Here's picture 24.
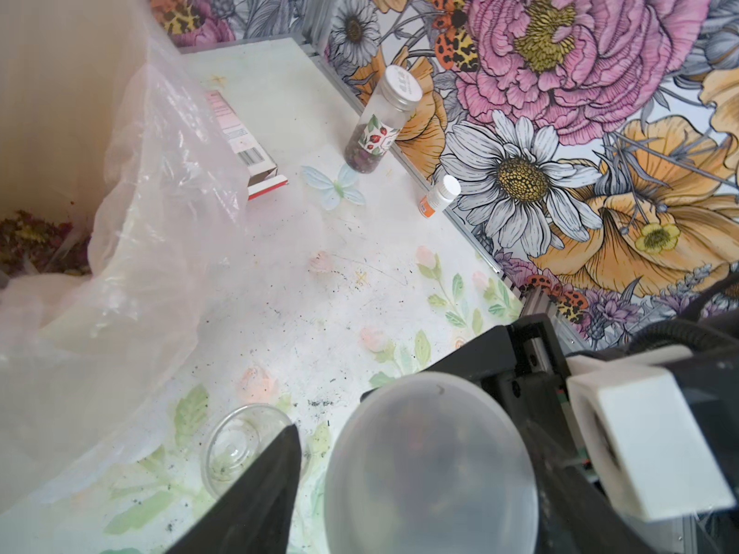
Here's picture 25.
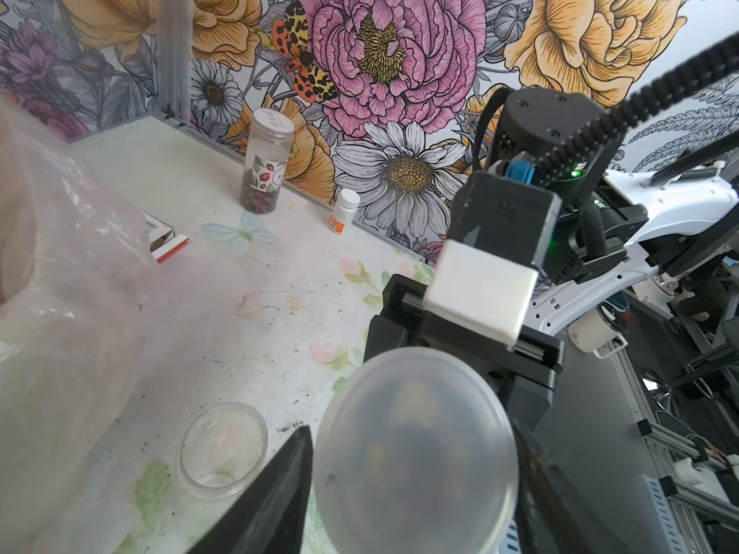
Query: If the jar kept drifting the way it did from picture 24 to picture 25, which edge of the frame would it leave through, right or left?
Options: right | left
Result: left
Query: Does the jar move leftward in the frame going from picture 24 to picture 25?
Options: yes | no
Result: yes
